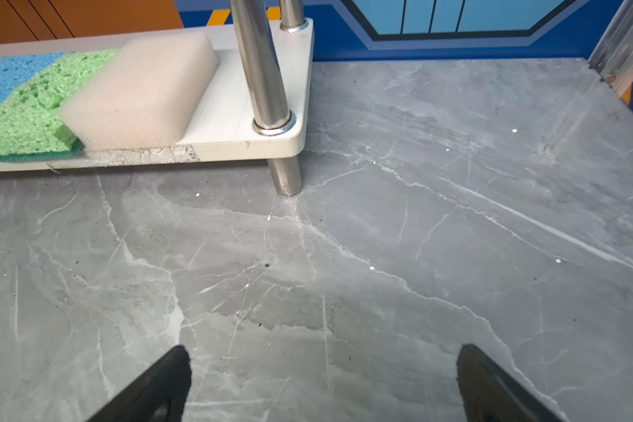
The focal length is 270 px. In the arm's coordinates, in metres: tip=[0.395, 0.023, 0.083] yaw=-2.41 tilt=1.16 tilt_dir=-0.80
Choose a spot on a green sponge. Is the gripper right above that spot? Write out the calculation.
Green sponge: at (21, 127)
Spot straight below the gripper: (330, 391)
Gap right in the image: about -0.196 m
Gap up in the image: about 0.130 m
Image right, in the arm's axes = (cos(yaw), sin(yaw)) = (cos(-2.41), sin(-2.41)) = (-0.744, -0.668)
Image up, in the arm's axes = (-sin(yaw), cos(yaw)) = (0.668, -0.744)
Move = gap right * image right + gap up * image up = -0.196 * (-0.744, -0.668) + 0.130 * (0.668, -0.744) = (0.233, 0.034) m
Target = tip + move = (0.395, 0.023) + (0.233, 0.034) = (0.628, 0.057) m
Distance to move = sqrt(0.233^2 + 0.034^2) = 0.235 m
Lined up (within 0.02 m)? 0.235 >= 0.02, so no
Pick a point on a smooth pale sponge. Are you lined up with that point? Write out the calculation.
Smooth pale sponge: at (131, 109)
Spot straight below the gripper: (330, 391)
Gap right in the image: about -0.117 m
Gap up in the image: about 0.130 m
Image right, in the arm's axes = (cos(yaw), sin(yaw)) = (cos(-2.41), sin(-2.41)) = (-0.744, -0.668)
Image up, in the arm's axes = (-sin(yaw), cos(yaw)) = (0.668, -0.744)
Move = gap right * image right + gap up * image up = -0.117 * (-0.744, -0.668) + 0.130 * (0.668, -0.744) = (0.174, -0.019) m
Target = tip + move = (0.395, 0.023) + (0.174, -0.019) = (0.569, 0.004) m
Distance to move = sqrt(0.174^2 + (-0.019)^2) = 0.175 m
Lined up (within 0.02 m)? 0.175 >= 0.02, so no
